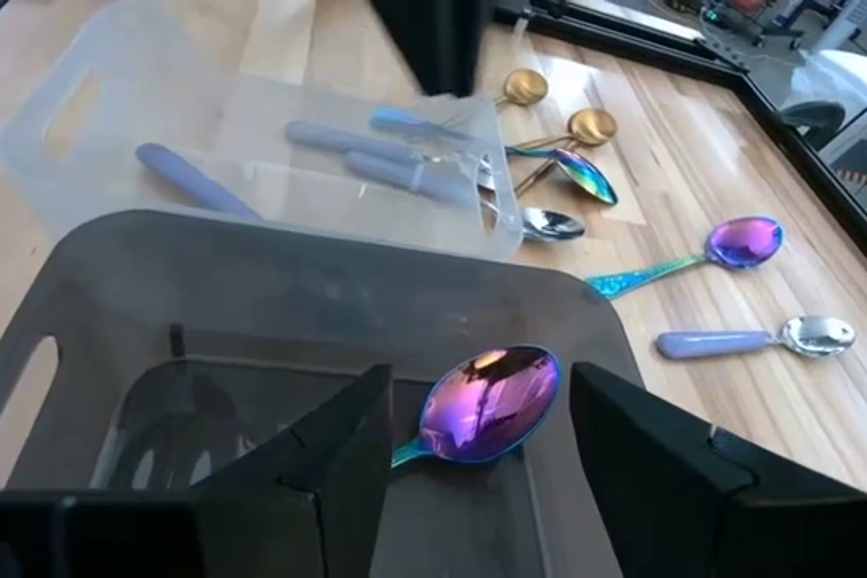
<question>From the viewpoint of someone looking out from the camera, is the lilac handle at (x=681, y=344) on their left or right?
a. left
b. right</question>
<answer>b</answer>
<question>Suppose the silver spoon at (x=818, y=336) leans over sideways onto the iridescent spoon at (x=493, y=395). Which side of the silver spoon at (x=818, y=336) should be propped, right or left, camera's view?
a. left
b. right</question>
<answer>a</answer>
<question>Where would you grab the lilac handle, its right or left side, to pull it in toward the middle of the image?
a. left
b. right</question>
<answer>a</answer>
<question>To slide the iridescent spoon at (x=493, y=395) toward the silver spoon at (x=818, y=336), which way do I push it, right or left, from the camera's view?
a. left
b. right</question>
<answer>b</answer>
<question>First claim: the lilac handle is closer to the camera than the iridescent spoon at (x=493, y=395). Second claim: the iridescent spoon at (x=493, y=395) is closer to the camera than the lilac handle. Which should be accepted, the first claim or the second claim?
a. the second claim
b. the first claim</question>
<answer>a</answer>
